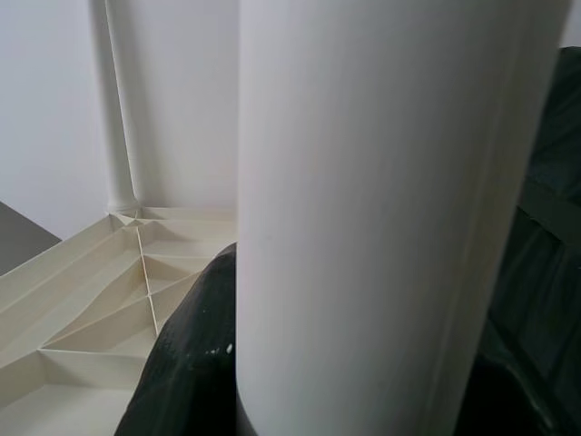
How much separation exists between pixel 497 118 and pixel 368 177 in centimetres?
1.9

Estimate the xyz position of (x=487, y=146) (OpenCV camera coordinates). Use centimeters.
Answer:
(2.7, -0.9, 5.0)

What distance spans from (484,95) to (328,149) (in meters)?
0.021

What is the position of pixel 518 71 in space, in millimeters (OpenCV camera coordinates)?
(30, -19, 47)

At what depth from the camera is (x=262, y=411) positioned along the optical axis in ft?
0.186

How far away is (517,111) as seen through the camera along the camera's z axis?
5.0cm

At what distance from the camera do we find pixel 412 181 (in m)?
0.049

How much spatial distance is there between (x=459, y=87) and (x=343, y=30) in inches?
0.64

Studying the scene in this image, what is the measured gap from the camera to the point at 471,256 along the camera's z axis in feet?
0.180

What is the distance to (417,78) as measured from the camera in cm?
4.6

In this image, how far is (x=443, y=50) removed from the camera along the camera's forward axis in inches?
1.76

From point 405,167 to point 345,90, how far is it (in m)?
0.013

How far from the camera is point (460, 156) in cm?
4.9

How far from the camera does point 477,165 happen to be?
0.164ft
